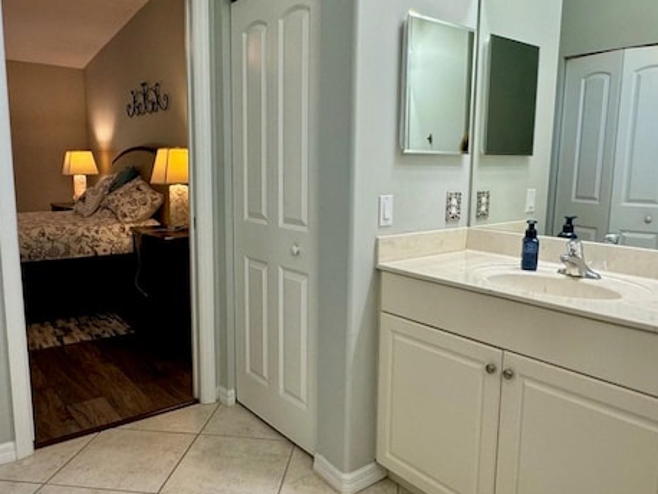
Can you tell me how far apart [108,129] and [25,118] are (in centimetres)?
152

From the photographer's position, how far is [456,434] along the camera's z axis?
1617 mm

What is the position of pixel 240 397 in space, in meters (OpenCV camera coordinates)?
(-0.45, 0.77, 2.56)

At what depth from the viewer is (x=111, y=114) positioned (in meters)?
5.88

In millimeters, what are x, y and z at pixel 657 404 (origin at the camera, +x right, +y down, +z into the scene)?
(758, 362, 1148)

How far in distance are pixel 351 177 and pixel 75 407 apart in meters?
1.89

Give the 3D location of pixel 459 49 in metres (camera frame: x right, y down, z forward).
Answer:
(0.52, -0.78, 1.95)

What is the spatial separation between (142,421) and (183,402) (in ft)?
0.77

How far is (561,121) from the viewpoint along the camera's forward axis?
1.89 m

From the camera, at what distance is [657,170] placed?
1.64 m

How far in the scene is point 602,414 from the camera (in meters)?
1.25

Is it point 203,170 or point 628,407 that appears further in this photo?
point 203,170

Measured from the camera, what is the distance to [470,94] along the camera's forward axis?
205 centimetres

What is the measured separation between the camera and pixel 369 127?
5.64ft

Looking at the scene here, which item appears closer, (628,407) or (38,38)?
(628,407)

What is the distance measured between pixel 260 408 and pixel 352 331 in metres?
0.87

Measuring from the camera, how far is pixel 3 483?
6.32 ft

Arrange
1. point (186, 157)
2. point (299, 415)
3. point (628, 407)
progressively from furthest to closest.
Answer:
1. point (186, 157)
2. point (299, 415)
3. point (628, 407)

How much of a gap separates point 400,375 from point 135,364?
1935 millimetres

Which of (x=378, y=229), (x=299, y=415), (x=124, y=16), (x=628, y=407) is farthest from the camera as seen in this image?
(x=124, y=16)

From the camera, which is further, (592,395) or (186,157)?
(186,157)

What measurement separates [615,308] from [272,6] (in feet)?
5.61

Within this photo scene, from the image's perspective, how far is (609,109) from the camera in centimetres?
175
